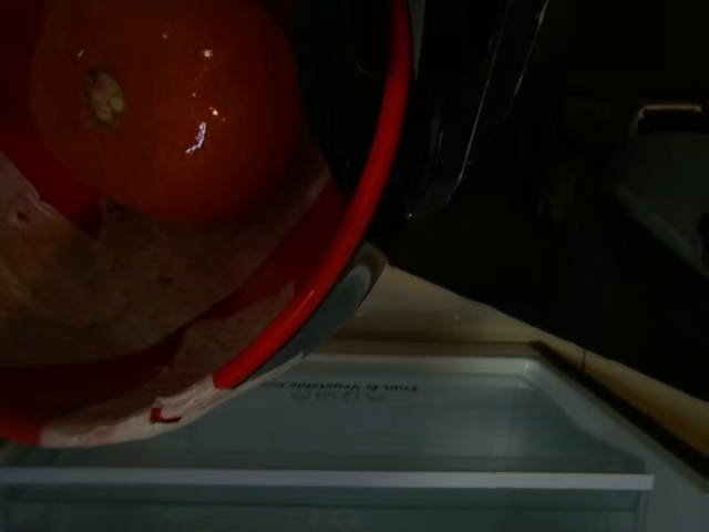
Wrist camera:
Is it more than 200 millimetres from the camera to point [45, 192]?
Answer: No
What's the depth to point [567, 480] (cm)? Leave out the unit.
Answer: 31.4
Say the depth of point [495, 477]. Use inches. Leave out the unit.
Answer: 12.3
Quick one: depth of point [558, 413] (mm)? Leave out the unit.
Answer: 453
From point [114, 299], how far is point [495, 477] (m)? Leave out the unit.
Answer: 0.283
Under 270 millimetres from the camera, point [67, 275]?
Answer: Yes
